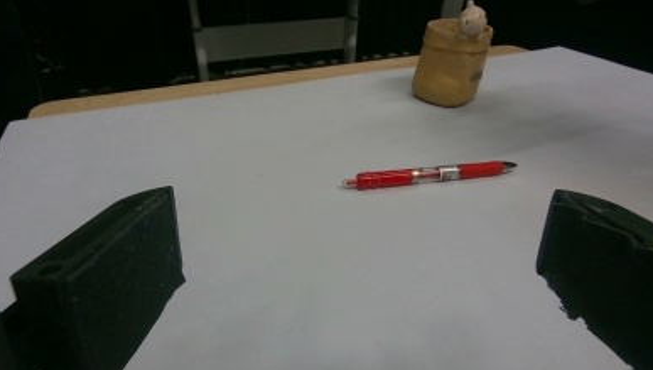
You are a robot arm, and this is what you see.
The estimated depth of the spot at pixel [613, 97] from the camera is 46.3 cm.
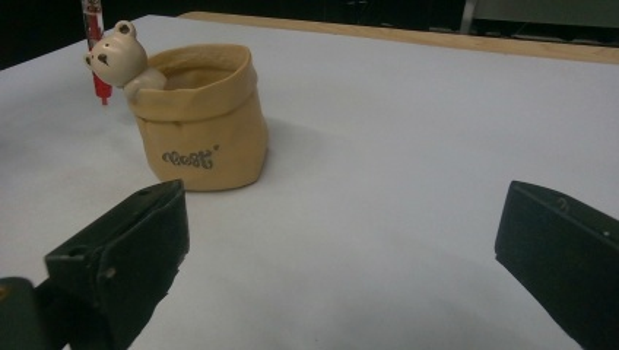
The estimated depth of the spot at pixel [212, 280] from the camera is 16.8 cm.
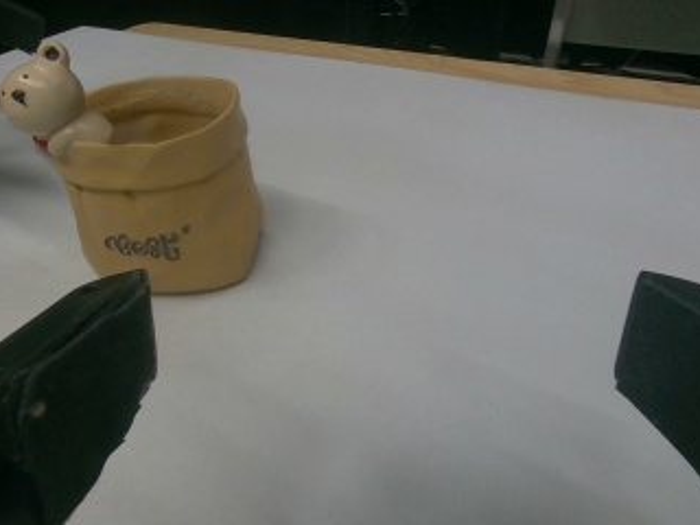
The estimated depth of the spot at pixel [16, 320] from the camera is 21.0 cm.
